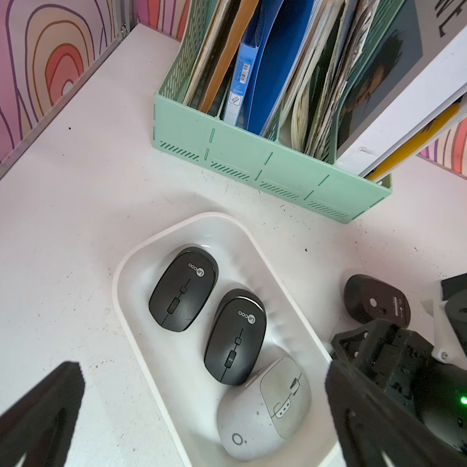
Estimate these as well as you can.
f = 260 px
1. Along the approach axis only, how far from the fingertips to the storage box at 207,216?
Looking down the gripper's axis, the fingertips are behind the storage box at 207,216 by 221 mm.
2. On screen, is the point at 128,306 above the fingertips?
Yes.
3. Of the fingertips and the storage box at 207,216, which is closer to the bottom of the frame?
The fingertips are closer to the bottom edge than the storage box at 207,216.
